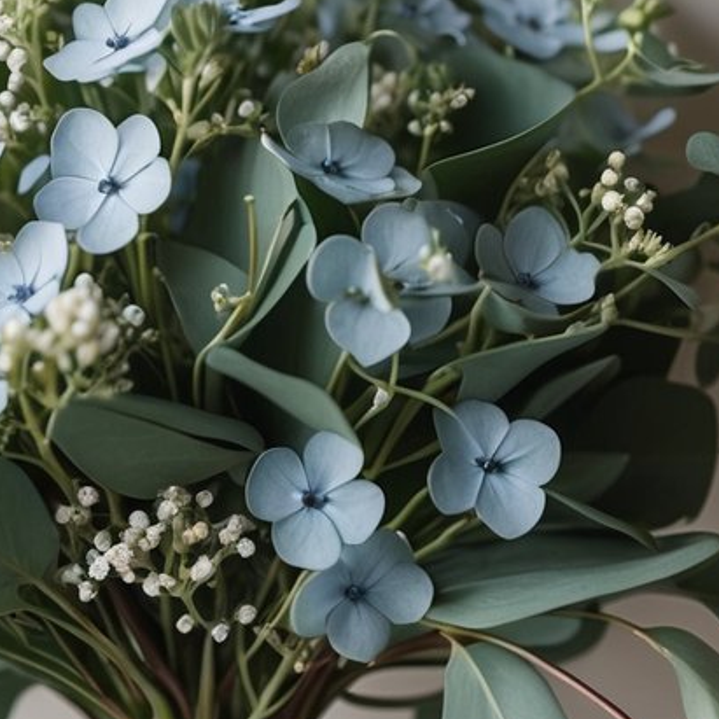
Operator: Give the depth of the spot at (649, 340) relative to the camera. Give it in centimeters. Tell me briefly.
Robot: Around 97.6 cm.
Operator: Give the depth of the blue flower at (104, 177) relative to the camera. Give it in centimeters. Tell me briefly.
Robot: Around 82.7 cm.
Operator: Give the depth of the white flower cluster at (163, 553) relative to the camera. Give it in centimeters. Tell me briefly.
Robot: Around 88.3 cm.
